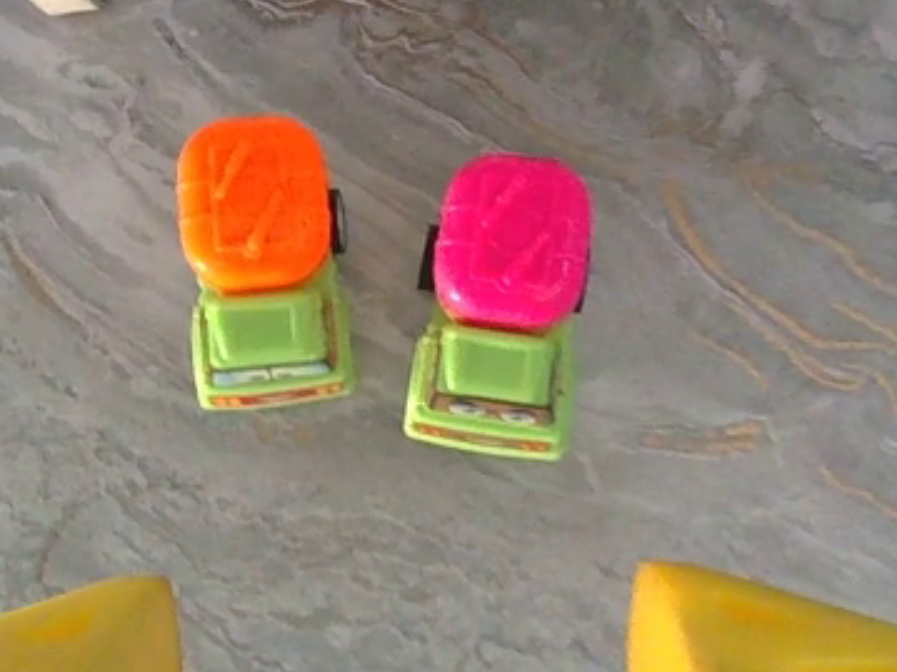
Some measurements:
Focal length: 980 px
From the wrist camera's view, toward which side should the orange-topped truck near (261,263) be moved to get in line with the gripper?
right

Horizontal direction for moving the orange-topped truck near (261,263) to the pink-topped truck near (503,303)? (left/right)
right

